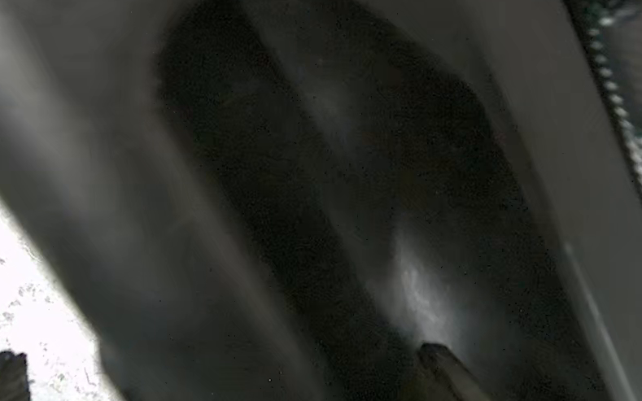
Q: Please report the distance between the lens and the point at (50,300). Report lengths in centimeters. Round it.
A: about 27 centimeters
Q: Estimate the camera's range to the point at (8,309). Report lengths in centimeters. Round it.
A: about 26 centimeters
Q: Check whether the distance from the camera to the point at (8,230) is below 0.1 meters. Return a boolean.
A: false
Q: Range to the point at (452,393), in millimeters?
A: about 92 millimeters
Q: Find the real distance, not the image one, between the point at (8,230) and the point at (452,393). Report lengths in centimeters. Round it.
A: about 23 centimeters
